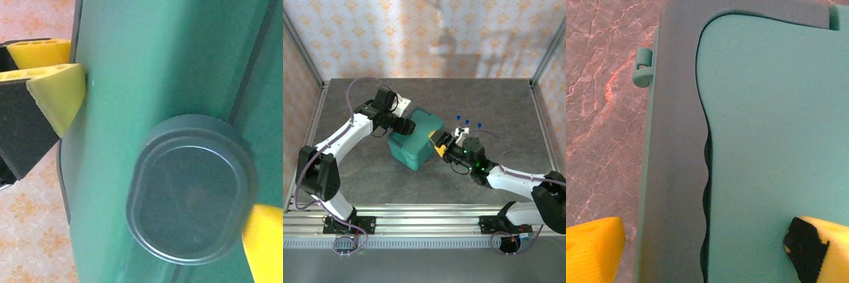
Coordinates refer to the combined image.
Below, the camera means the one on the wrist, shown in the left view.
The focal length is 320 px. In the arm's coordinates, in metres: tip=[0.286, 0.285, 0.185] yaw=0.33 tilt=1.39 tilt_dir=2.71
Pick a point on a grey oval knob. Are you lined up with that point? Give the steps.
Grey oval knob: pixel (190, 189)
Spot straight below the gripper: (150, 218)
Error right in the picture ≈ 0.009 m
Error up in the picture ≈ 0.008 m
Picture right, in the arm's axes = (cos(yaw), sin(yaw)) = (cos(0.33), sin(0.33)) = (0.946, 0.324)
Picture up, in the arm's axes = (-sin(yaw), cos(yaw)) = (-0.324, 0.946)
Move = error right × picture right + error up × picture up = 0.009 × (0.946, 0.324) + 0.008 × (-0.324, 0.946) = (0.006, 0.010) m
Target = tip + move = (0.286, 0.285) + (0.006, 0.010) = (0.292, 0.295) m
Distance to move = √(0.006² + 0.010²) = 0.012 m
Lined up (within 0.02 m)? 0.012 < 0.02, so yes
